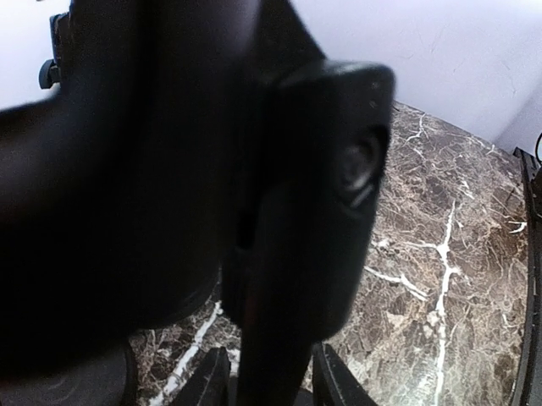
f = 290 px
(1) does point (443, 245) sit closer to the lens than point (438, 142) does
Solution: Yes
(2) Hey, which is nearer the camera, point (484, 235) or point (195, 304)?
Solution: point (195, 304)
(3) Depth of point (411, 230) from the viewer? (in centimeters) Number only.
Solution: 26.6
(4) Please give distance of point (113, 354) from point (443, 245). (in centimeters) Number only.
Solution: 29.7
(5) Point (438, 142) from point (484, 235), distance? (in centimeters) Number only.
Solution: 22.7
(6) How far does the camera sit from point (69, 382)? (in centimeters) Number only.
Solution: 12.2
